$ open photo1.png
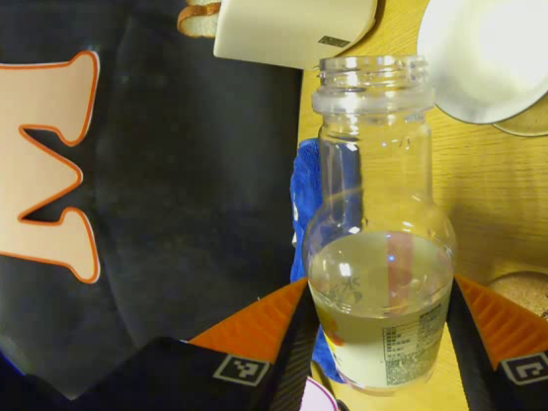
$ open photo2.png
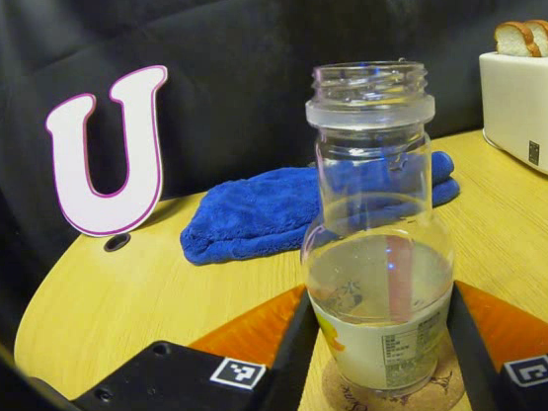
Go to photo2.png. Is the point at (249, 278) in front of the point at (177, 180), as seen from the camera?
yep
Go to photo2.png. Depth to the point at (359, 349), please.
Its depth is about 11.3 centimeters.
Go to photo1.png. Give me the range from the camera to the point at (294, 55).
Its depth is about 32.3 centimeters.
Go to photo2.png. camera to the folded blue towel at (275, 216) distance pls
It's 33.8 centimeters away.
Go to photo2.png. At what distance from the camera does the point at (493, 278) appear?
Looks like 19.4 centimeters.
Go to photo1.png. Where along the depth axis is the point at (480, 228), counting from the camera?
I'd estimate 15.3 centimeters.
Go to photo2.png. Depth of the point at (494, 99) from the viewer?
It's 32.1 centimeters away.
